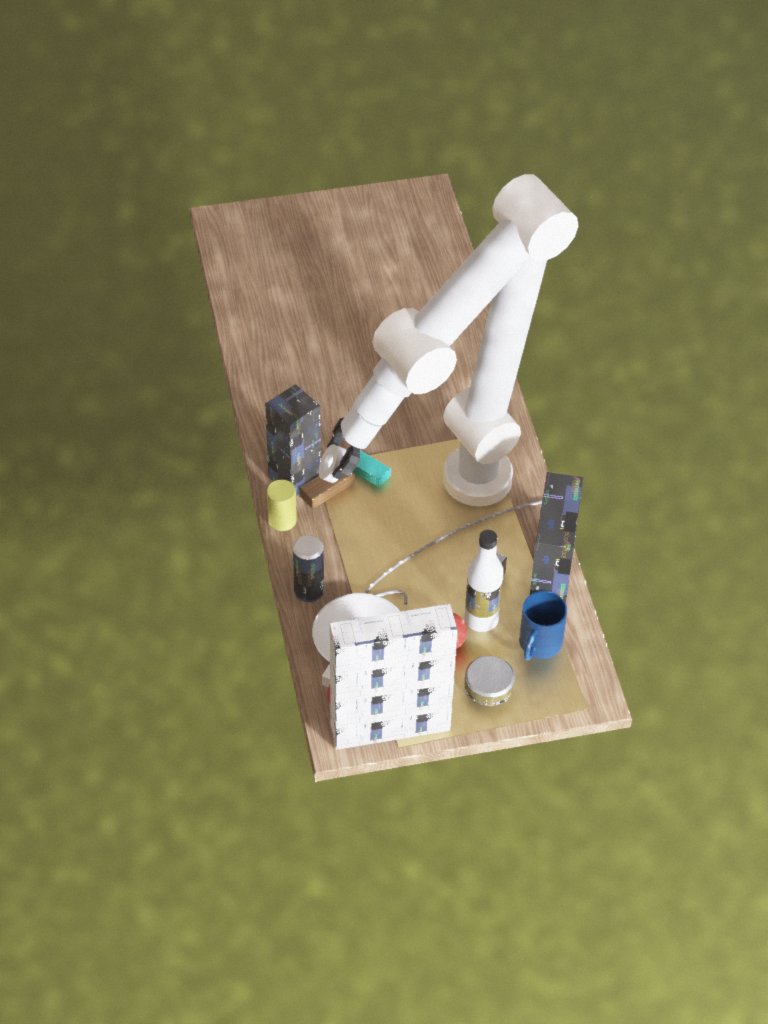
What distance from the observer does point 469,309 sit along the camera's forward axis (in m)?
3.43

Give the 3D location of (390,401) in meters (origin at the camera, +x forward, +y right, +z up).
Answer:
(3.495, 0.011, 0.183)

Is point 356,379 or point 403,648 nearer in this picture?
point 403,648

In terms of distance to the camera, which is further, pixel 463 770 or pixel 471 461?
pixel 463 770

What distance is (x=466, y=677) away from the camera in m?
3.58

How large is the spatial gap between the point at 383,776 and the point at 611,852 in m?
0.51

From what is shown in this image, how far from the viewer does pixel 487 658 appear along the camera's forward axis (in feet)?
11.83

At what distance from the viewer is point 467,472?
383.3 centimetres

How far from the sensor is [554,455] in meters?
5.08

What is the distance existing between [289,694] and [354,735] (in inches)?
45.14

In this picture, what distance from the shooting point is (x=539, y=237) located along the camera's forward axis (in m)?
3.39

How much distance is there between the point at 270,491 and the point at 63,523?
128.7 centimetres

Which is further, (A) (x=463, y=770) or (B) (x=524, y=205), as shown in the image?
(A) (x=463, y=770)

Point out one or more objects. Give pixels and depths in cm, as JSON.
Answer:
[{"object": "bottle", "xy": [484, 585], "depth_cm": 358.0}, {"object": "can", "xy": [489, 680], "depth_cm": 357.8}]

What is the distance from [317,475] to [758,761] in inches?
51.12

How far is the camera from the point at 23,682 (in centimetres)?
465.1

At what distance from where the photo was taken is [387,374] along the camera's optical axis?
346.6 centimetres

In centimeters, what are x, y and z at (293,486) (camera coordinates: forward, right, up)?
(377.7, -16.2, 4.6)
